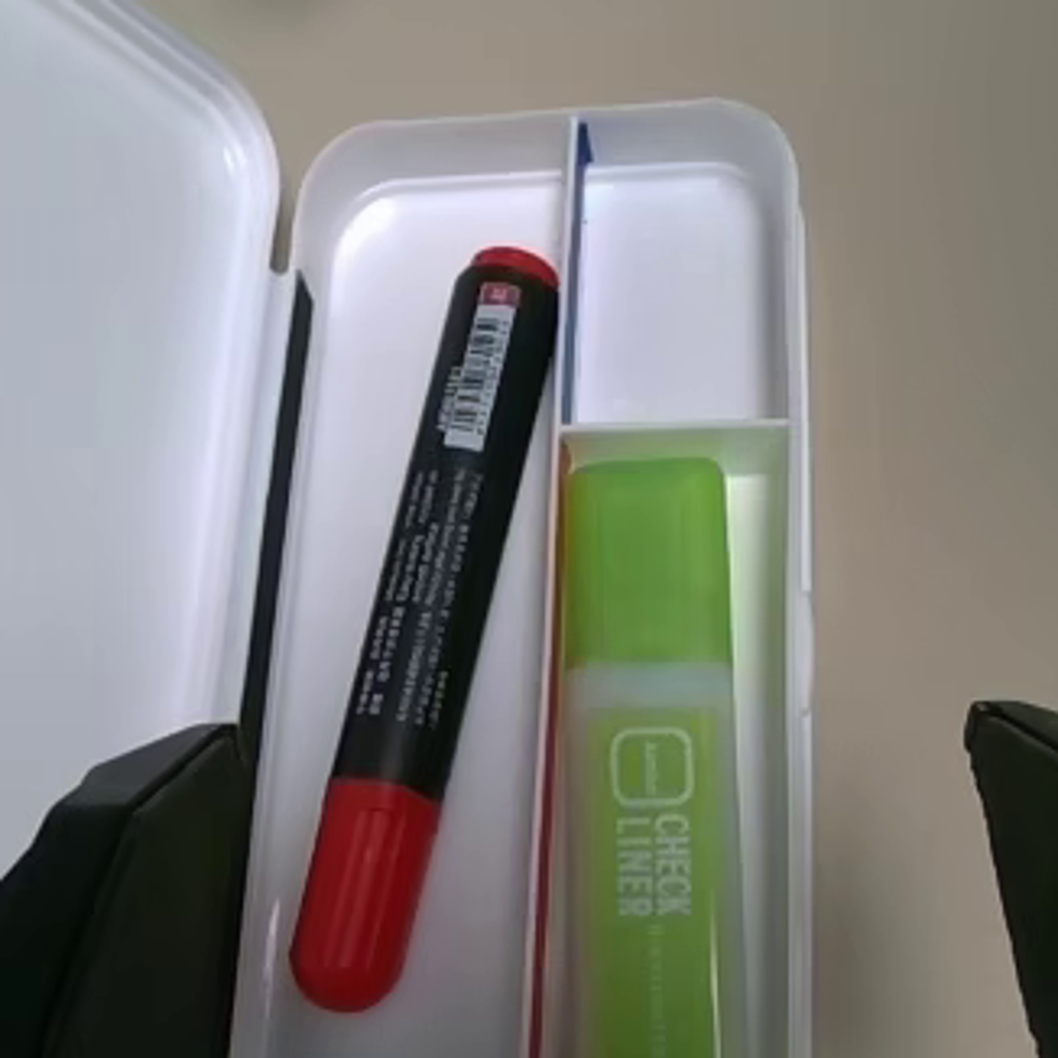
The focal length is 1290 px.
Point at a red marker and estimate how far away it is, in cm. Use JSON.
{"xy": [368, 868], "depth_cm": 18.7}
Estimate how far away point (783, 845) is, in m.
0.189
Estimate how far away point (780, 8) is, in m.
0.238
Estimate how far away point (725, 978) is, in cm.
18.0
